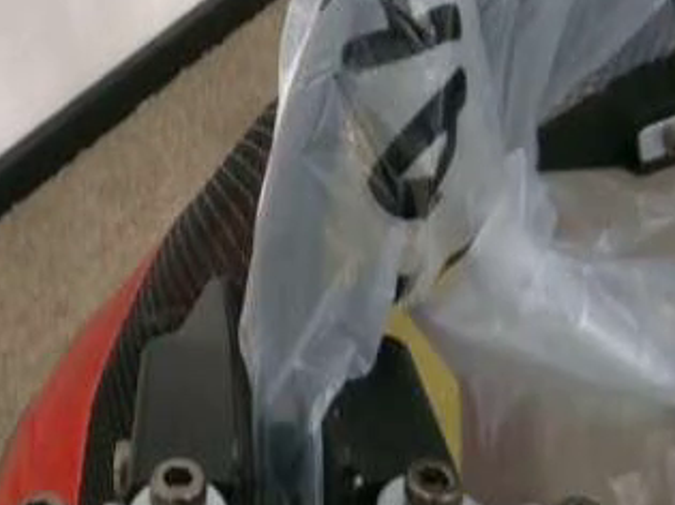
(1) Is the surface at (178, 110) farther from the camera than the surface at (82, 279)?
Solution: Yes.
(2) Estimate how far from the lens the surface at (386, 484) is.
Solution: ~9 cm.
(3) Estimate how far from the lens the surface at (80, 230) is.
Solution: ~62 cm.
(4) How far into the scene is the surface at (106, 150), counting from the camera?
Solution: ~66 cm.
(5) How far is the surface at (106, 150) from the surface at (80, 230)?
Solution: ~7 cm.
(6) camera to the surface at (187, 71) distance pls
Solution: ~73 cm.
